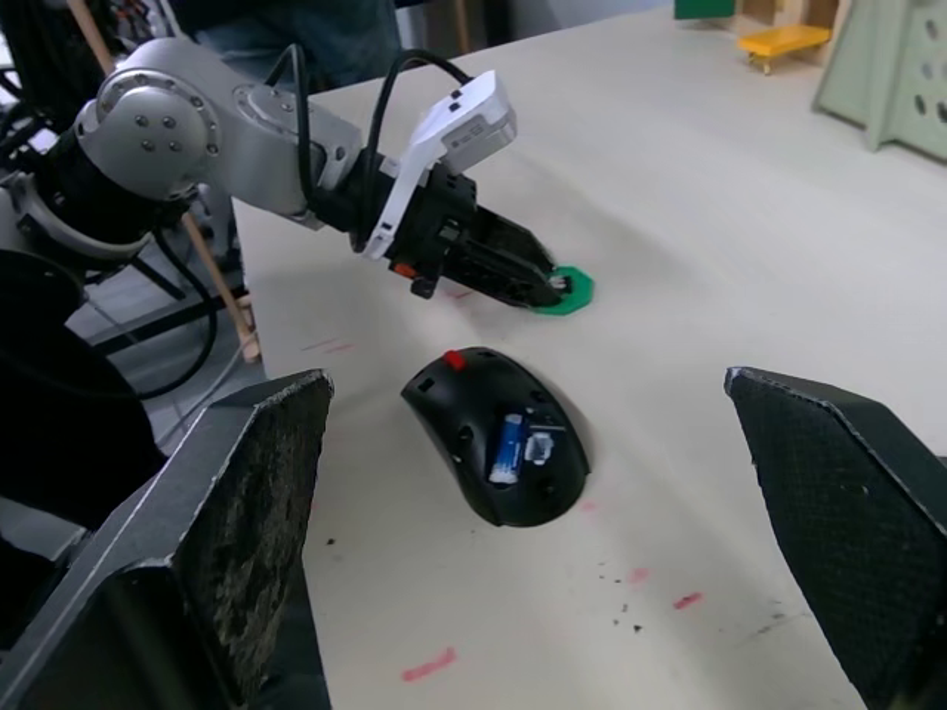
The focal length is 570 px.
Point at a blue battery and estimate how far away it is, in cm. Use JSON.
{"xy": [508, 459], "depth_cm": 25.5}
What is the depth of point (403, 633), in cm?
22.3
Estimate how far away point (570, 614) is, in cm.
21.9
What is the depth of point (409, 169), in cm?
29.1
